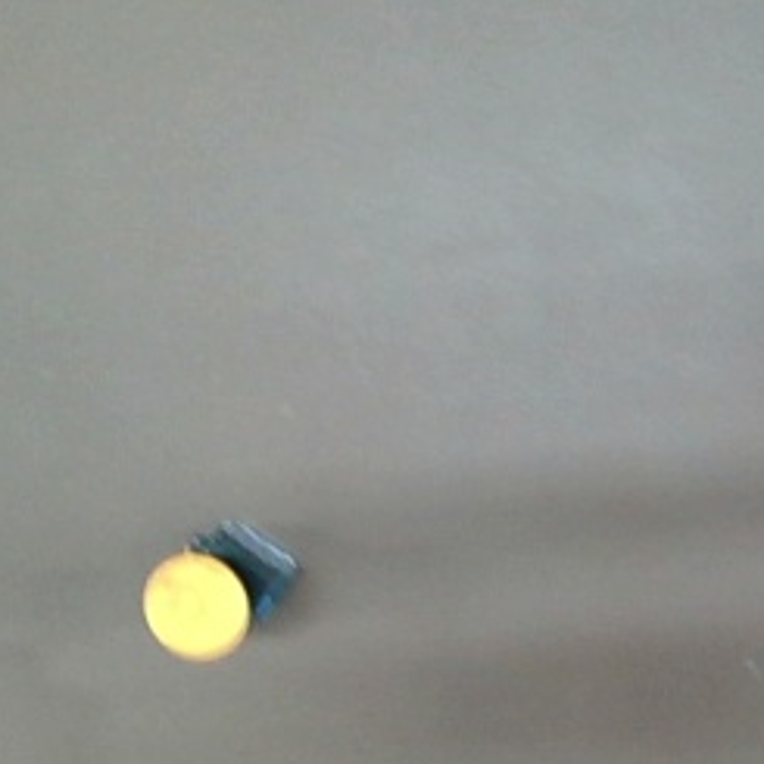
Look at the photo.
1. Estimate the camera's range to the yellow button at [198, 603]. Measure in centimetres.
45.2 centimetres
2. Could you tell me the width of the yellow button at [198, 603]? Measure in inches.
1.5 inches
